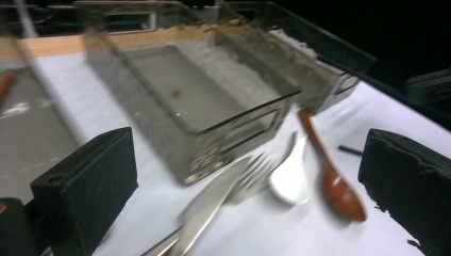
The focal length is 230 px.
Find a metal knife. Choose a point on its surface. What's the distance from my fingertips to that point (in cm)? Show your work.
Where the fingertips would meet: pixel (245, 143), depth ~ 11.4 cm
Metal knife: pixel (199, 212), depth ~ 19.8 cm
Ahead = object depth - fingertip depth = 19.8 - 11.4 = 8.4 cm
Right of the fingertips ~ -3.2 cm
Down from the fingertips ~ 6.5 cm
Straight-line distance = sqrt(ahead**2 + right**2 + down**2) = sqrt(8.4**2 + (-3.2)**2 + 6.5**2) = 11.1 cm
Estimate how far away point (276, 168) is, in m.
0.259
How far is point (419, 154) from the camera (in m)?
0.066
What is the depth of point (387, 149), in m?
0.074
